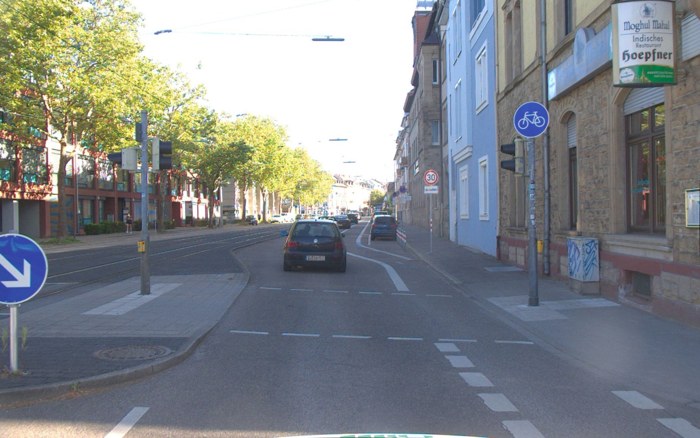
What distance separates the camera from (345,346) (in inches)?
281

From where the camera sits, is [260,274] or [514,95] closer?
[260,274]

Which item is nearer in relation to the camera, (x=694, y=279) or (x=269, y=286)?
(x=694, y=279)

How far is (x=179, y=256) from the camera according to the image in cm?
2092

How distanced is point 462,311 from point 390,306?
49.7 inches

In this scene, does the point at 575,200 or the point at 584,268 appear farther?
the point at 575,200

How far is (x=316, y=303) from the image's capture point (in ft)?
35.0

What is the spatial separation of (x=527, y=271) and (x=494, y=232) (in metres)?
5.08

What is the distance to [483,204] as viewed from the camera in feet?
74.5

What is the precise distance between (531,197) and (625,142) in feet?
16.9

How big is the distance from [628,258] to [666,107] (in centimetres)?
251

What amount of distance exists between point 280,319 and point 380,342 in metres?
2.14

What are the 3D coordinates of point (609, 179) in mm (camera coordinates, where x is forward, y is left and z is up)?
(10769, -4641, 628)

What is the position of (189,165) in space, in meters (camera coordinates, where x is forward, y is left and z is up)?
(64.42, 18.15, 5.19)

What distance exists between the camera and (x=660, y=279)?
348 inches

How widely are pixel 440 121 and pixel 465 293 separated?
25470mm

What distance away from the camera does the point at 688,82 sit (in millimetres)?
8080

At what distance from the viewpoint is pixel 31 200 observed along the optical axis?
41881mm

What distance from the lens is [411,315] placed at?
30.9 ft

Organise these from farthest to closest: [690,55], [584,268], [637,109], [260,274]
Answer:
[260,274] → [584,268] → [637,109] → [690,55]

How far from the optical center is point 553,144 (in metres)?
14.1

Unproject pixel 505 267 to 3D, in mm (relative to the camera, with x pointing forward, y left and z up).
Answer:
(16713, -4240, -1411)

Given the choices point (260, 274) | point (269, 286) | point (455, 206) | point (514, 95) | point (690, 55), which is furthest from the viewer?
point (455, 206)
